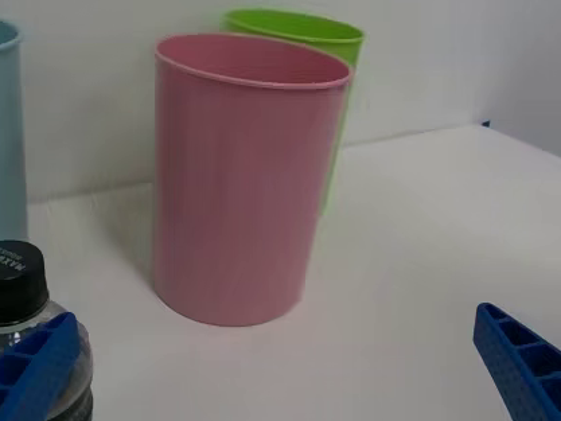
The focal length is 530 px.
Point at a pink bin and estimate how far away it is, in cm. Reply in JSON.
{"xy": [244, 149], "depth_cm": 38.4}
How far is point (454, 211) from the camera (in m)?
0.71
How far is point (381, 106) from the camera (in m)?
0.88
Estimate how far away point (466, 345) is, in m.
0.46
